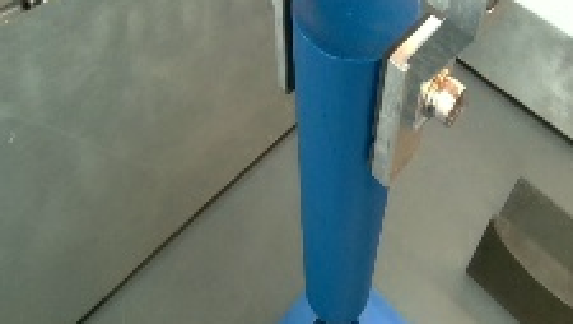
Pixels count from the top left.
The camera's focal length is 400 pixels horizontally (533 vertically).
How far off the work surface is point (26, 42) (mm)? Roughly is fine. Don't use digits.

one hundred fifty-two millimetres

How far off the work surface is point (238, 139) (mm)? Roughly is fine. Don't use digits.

twenty-four millimetres

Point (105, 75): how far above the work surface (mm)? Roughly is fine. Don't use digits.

one hundred fifteen millimetres

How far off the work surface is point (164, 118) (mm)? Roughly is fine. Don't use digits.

seventy millimetres

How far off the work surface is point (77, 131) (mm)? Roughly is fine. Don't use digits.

ninety-six millimetres

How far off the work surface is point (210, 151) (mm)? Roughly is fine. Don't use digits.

thirty-one millimetres

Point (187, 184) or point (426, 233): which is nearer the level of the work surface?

point (426, 233)

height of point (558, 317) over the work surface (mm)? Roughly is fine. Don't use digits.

forty-one millimetres

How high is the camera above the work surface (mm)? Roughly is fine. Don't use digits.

three hundred eighty-one millimetres

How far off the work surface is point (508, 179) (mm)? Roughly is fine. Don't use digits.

zero millimetres

